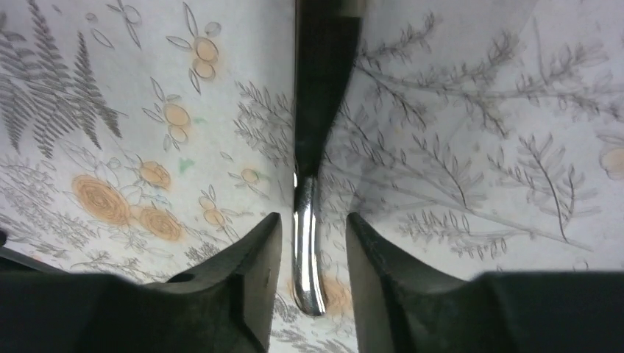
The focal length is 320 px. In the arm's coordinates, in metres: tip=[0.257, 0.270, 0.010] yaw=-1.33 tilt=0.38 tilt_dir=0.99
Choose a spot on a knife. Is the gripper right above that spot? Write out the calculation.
Knife: pixel (328, 25)
Going straight down, the gripper lands at: (316, 210)
Gap right in the picture ≈ 0.005 m
Gap up in the picture ≈ 0.083 m
Picture right, in the arm's axes = (cos(yaw), sin(yaw)) = (cos(-1.33), sin(-1.33)) = (0.238, -0.971)
Picture up, in the arm's axes = (-sin(yaw), cos(yaw)) = (0.971, 0.238)
Move = gap right × picture right + gap up × picture up = 0.005 × (0.238, -0.971) + 0.083 × (0.971, 0.238) = (0.082, 0.015) m
New position = tip + move = (0.257, 0.270) + (0.082, 0.015) = (0.339, 0.285) m
Length of the move = √(0.082² + 0.015²) = 0.083 m
Lined up (within 0.02 m)? 0.083 ≥ 0.02, so no
